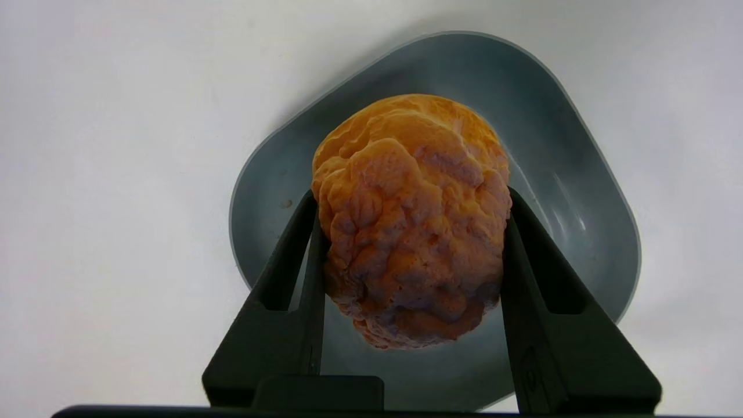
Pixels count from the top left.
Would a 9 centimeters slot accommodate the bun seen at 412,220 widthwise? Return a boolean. true
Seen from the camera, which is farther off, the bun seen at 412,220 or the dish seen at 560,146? the dish
